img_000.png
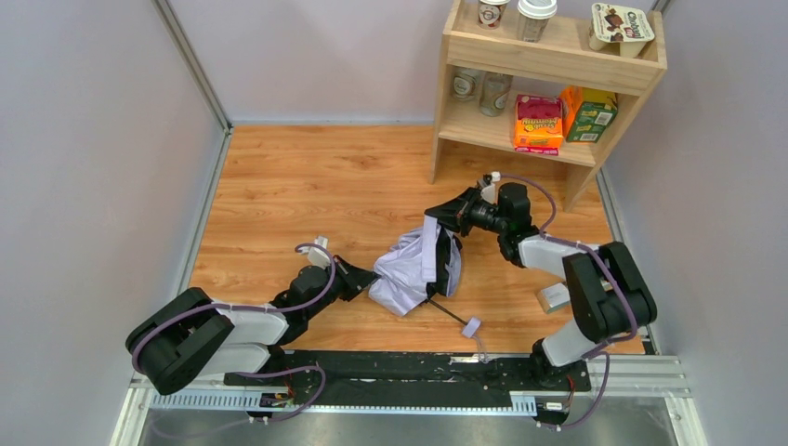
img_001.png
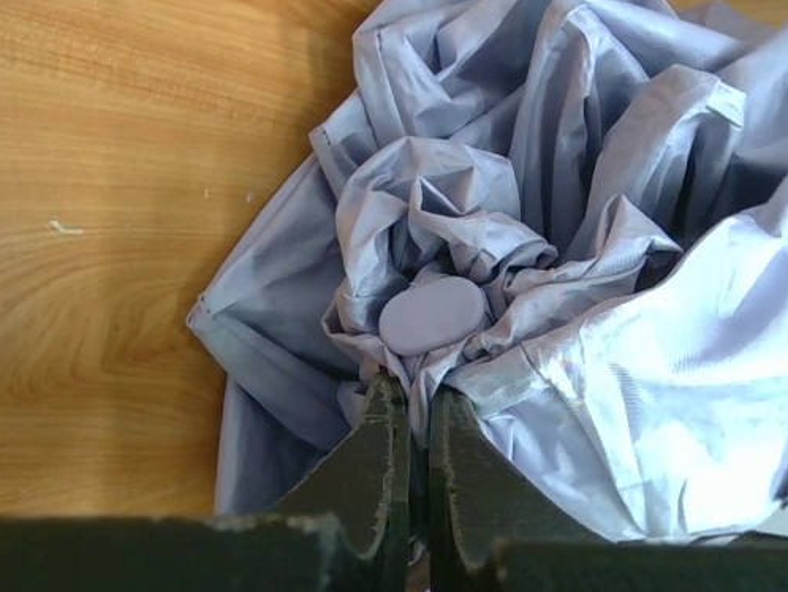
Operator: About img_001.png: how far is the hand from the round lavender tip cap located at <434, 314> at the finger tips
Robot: 1.8 cm
